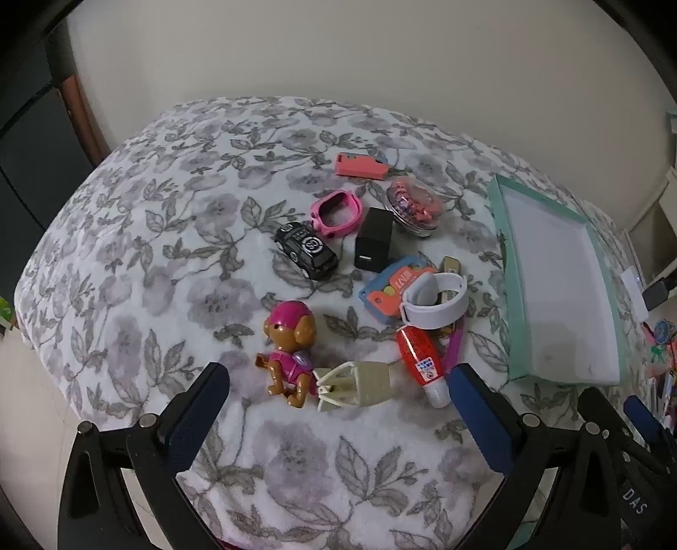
<question>In standard pixel coordinates, does the red-white glue bottle near [421, 364] have a smaller x-coordinate than the black toy car near [307, 250]?
A) yes
B) no</question>
<answer>B</answer>
<question>If a robot correctly reported which side of the black toy car near [307, 250] the red-white glue bottle near [421, 364] is on, what did it report, left or right?
A) right
B) left</question>
<answer>A</answer>
